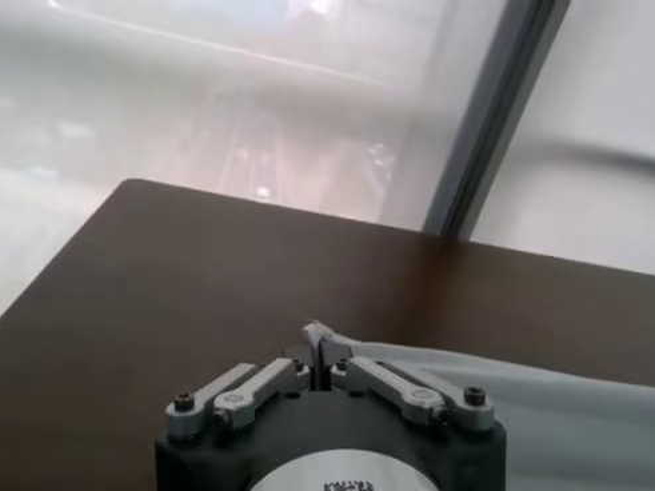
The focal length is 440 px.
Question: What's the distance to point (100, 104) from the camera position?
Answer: 72.8 cm or so.

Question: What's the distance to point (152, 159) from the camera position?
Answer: 77.6 cm or so.

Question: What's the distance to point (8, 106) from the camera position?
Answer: 71.5 cm or so.

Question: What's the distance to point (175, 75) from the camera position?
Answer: 71.8 cm or so.

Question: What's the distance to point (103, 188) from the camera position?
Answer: 79.3 cm or so.

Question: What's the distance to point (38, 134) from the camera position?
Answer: 74.1 cm or so.

